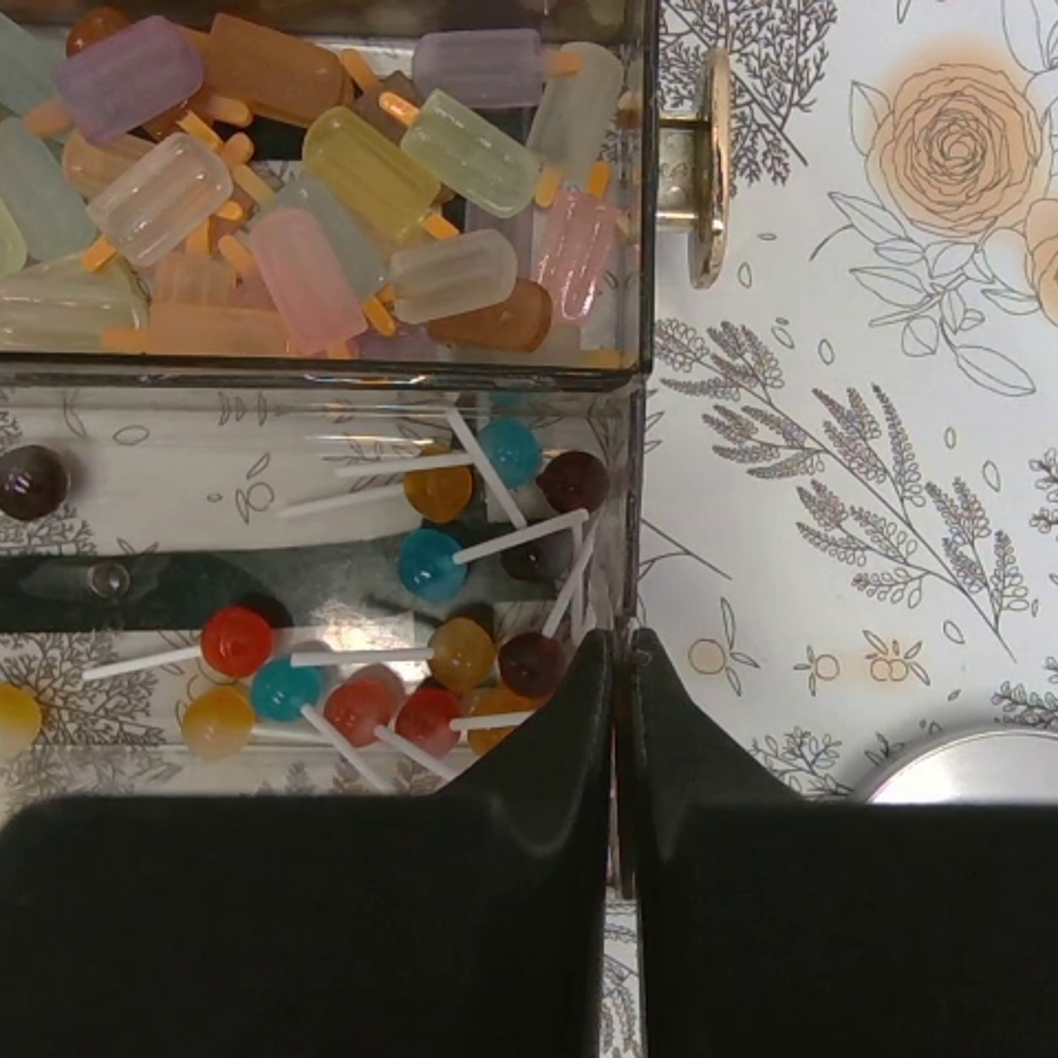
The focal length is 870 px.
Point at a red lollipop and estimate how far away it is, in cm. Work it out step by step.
Position in the image: (236, 640)
Opposite edges: (213, 617), (261, 666)
Apparent size = √((261 - 213)² + (666 - 617)²) = 69 px
True size ≈ 1.5 cm
Depth = focal length · true size / apparent size = 870 · 1.5 / 69 = 18.9 cm
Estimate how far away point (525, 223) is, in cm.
18.2
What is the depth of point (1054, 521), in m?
0.198
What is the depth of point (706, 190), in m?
0.168
